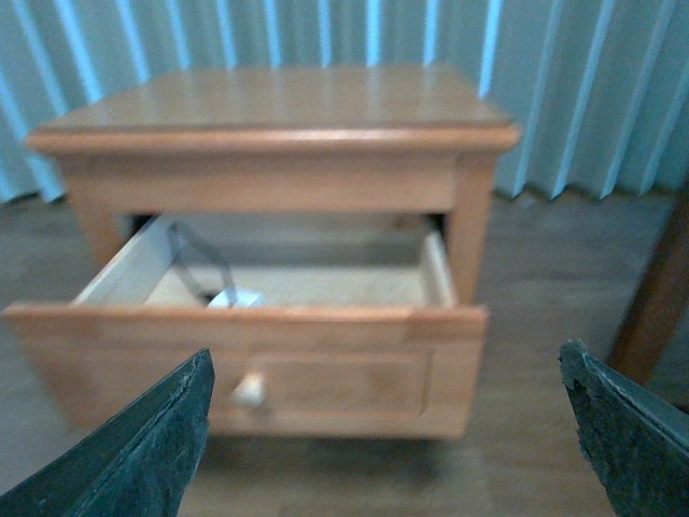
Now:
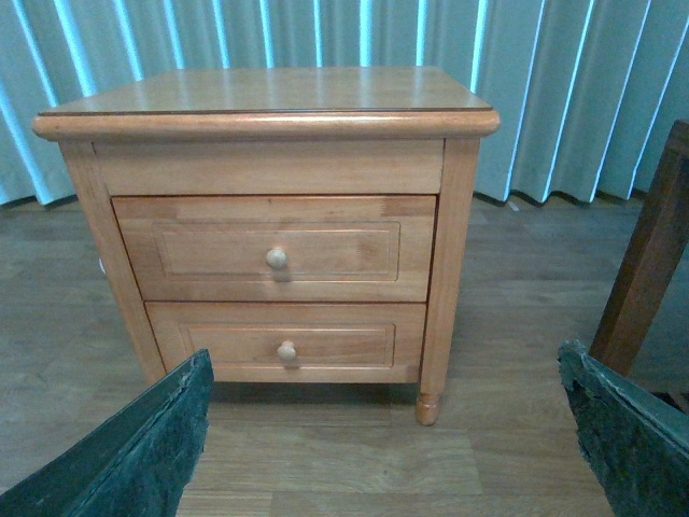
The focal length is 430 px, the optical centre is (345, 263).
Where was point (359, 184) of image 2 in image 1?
[367, 201]
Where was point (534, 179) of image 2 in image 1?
[546, 173]
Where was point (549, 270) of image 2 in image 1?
[561, 271]
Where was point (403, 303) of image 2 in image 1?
hidden
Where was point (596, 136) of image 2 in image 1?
[612, 129]
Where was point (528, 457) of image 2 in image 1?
[538, 471]
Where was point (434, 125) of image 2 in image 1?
[447, 142]
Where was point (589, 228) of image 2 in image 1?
[603, 226]
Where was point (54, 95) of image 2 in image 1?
[57, 90]
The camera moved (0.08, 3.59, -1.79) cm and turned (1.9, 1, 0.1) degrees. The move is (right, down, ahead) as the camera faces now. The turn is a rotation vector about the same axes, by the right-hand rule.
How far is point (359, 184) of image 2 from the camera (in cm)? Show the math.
Match in image 1: (367, 201)
Lens distortion: small
With the camera's turn undone = (367, 201) rotated by (-1.9, -1, -0.1) degrees = (359, 216)
Parallax in y = 216 - 184 = 32 px
Pixels from centre = 216 - 263 = -47 px
Depth = (focal length × move down - pixels from centre × move ahead) / parallax = (430 × 3.59 - (-47) × (-1.79)) / 32 = (1543.7 - 84.13) / 32 = 1459.57 / 32 = 45.6 cm
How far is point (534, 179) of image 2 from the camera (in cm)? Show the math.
Match in image 1: (546, 173)
Lens distortion: small
With the camera's turn undone = (546, 173) rotated by (-1.9, -1, -0.1) degrees = (536, 188)
Parallax in y = 188 - 179 = 9 px, too small to triangulate
Estimated depth ≈ 146.4 cm
